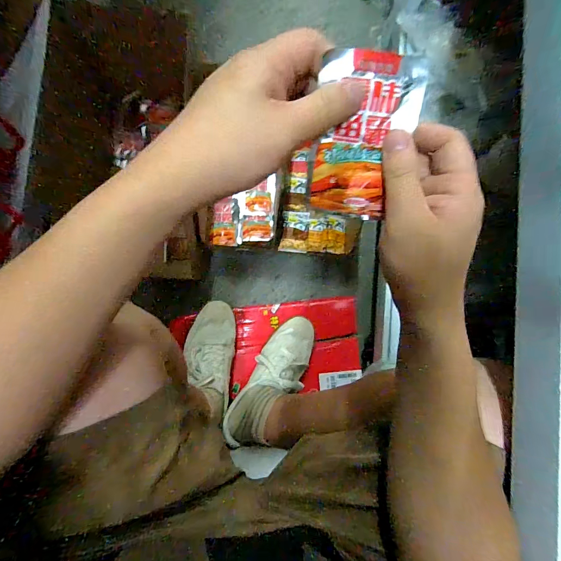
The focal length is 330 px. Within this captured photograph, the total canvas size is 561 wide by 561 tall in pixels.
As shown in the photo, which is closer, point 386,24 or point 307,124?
point 307,124

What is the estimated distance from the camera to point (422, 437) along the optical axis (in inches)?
12.49

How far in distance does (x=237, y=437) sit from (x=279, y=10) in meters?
0.942

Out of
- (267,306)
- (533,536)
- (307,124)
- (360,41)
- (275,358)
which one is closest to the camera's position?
(307,124)

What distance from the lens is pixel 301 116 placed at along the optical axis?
19.7 cm

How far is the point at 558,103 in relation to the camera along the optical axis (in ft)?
0.899

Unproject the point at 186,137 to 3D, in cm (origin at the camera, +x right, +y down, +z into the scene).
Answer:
(-5.4, -8.2, 19.2)

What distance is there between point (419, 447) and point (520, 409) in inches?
3.67

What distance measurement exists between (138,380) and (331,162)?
25.3 centimetres

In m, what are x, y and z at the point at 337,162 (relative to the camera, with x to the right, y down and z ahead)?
(0.039, -0.081, 0.229)

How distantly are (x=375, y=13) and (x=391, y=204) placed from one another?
79.6 cm

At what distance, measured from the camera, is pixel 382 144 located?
0.225 meters

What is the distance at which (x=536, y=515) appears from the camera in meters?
0.262

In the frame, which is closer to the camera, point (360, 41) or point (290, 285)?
point (290, 285)

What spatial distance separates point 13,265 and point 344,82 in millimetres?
223

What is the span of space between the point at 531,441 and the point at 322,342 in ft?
1.494

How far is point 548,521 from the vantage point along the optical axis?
0.255 meters

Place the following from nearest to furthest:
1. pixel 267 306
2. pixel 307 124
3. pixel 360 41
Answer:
pixel 307 124 → pixel 267 306 → pixel 360 41

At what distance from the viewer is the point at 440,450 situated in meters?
0.306

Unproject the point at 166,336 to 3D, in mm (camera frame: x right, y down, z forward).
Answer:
(-122, 59, 354)

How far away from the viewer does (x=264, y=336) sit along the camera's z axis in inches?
27.41

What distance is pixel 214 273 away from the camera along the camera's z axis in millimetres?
676

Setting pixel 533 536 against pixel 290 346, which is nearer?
pixel 533 536
